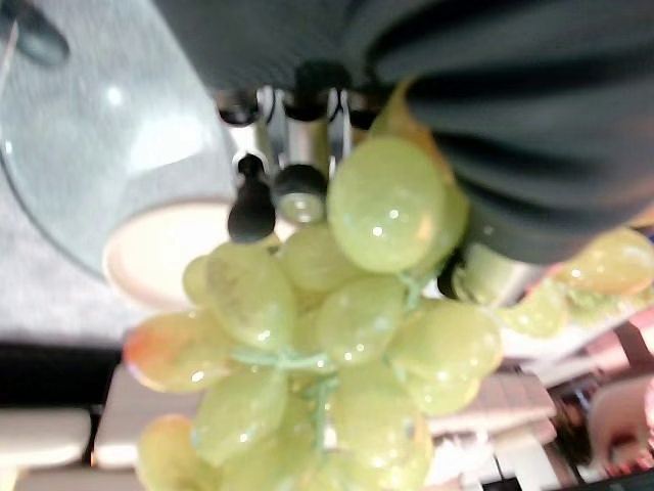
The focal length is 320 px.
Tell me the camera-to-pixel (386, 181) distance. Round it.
Estimated at 7 cm.
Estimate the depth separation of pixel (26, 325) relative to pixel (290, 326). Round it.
My estimate is 95 cm.
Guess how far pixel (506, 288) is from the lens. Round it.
It's 8 cm away.
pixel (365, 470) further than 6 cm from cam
yes
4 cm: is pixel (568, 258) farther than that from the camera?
yes
